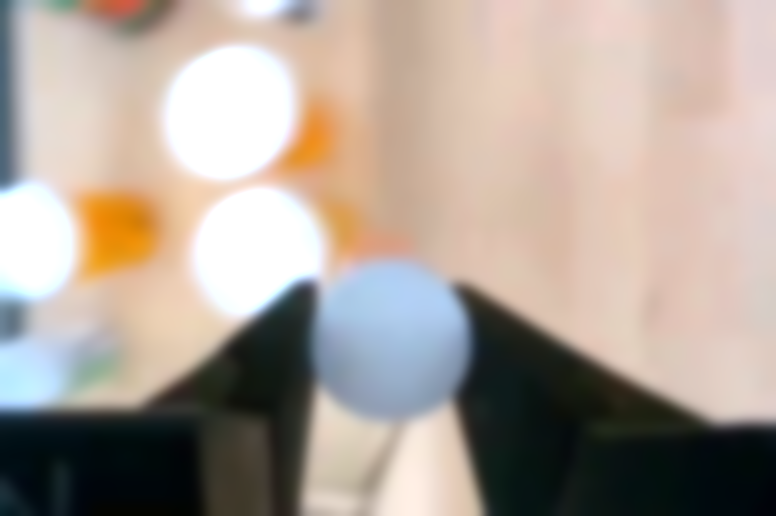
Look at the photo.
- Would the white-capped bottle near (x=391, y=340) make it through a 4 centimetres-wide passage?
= Yes.
